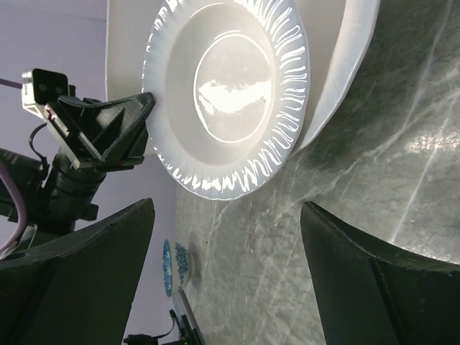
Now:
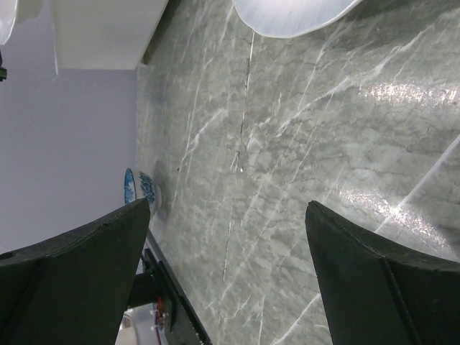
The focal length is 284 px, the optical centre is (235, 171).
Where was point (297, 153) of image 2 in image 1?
[288, 242]
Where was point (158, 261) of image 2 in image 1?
[192, 329]
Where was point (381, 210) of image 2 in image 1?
hidden
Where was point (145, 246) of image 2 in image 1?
[182, 312]
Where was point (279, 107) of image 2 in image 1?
[274, 201]
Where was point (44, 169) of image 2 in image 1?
hidden
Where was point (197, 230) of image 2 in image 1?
[222, 301]
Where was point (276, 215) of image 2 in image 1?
[278, 295]
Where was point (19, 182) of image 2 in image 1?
hidden
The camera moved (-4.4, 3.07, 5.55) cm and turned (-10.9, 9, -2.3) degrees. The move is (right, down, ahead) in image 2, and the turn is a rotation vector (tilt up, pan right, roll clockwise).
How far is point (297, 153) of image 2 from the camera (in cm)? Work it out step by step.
In image 1: (288, 242)
Lens distortion: small
With the camera's turn undone = (288, 242) rotated by (10.9, -9, 2.3) degrees = (240, 187)
Disparity in x = 240 - 297 = -57 px
Pixels from centre = 240 - 235 = 5 px
Depth = (focal length * move right - pixels from centre * move ahead) / disparity = (284 * (-4.4) - 5 * 5.55) / (-57) = (-1249.6 - 27.75) / (-57) = -1277.35 / (-57) = 22.4 cm
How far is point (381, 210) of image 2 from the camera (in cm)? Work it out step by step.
In image 1: hidden, so can't triangulate
Depth by eye: about 16.7 cm
